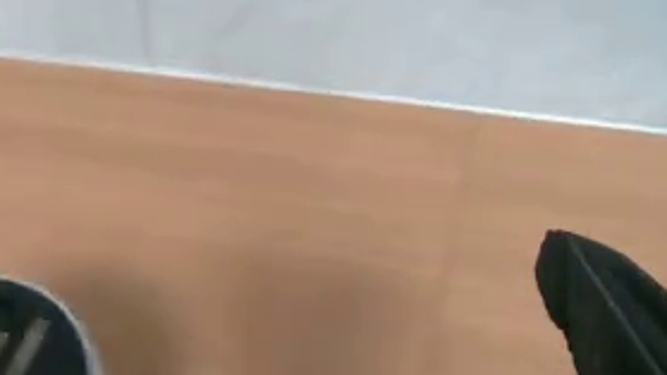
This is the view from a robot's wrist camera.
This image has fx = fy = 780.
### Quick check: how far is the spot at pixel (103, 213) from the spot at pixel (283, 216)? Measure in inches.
5.6 inches

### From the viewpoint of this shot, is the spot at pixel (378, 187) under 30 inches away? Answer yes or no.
Yes

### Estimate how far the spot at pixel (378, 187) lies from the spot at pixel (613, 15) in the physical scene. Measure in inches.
8.0 inches

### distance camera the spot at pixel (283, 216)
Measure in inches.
24.1 inches

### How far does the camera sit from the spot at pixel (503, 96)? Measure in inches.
26.9 inches

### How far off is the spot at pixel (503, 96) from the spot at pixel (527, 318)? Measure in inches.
8.1 inches

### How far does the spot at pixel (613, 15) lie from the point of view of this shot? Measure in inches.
24.4 inches

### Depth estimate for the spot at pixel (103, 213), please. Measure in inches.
23.9 inches

